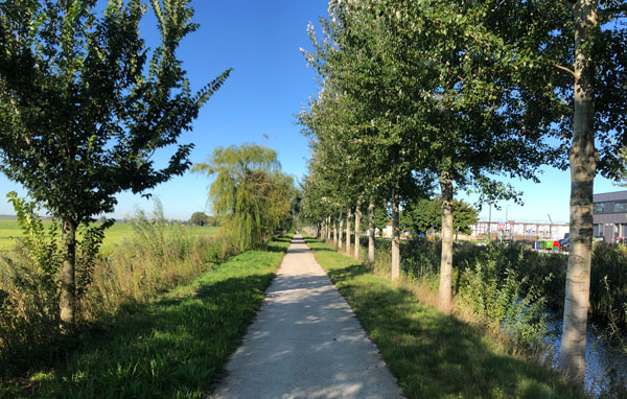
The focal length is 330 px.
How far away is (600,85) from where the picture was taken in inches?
217

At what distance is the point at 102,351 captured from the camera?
4652 millimetres

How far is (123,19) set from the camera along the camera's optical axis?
17.5 feet

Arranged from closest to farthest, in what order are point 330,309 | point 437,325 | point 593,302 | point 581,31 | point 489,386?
point 489,386 → point 581,31 → point 437,325 → point 330,309 → point 593,302

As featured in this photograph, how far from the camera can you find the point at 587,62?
4.55 m

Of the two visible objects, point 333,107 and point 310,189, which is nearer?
point 333,107

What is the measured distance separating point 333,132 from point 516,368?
8923 mm

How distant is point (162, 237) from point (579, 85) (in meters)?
14.5

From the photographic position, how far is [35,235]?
16.3 ft

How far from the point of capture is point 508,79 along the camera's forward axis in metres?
6.08

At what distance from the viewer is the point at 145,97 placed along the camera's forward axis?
5.54 meters

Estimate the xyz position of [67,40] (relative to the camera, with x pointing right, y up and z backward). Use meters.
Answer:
(-3.55, 2.30, -4.72)

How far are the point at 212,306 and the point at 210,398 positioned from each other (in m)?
3.60

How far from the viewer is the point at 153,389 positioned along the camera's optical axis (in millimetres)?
3619

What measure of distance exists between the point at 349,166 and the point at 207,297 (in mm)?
5944

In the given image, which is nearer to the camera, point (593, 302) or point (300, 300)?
point (300, 300)

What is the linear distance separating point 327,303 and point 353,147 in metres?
4.72

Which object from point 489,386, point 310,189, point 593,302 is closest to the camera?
point 489,386

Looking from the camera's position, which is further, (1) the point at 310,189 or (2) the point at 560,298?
(1) the point at 310,189

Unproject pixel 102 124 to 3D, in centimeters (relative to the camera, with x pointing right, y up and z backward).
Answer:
(-342, 121, -532)

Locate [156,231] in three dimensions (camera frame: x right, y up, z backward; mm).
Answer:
(-6802, -1379, -14156)

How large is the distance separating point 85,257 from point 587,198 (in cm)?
815

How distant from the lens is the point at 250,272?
42.4 feet
